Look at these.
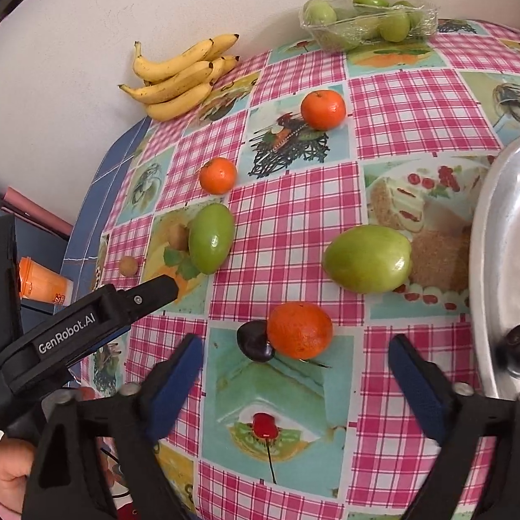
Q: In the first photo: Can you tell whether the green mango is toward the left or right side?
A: Right
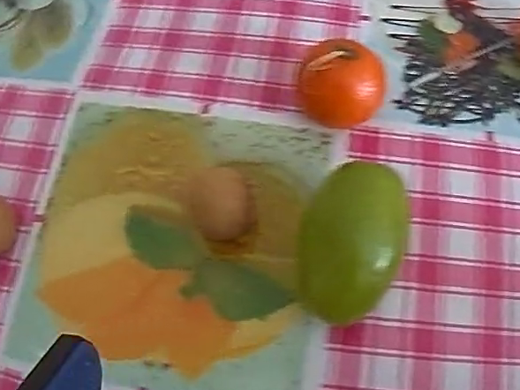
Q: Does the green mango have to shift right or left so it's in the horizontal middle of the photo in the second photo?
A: Left
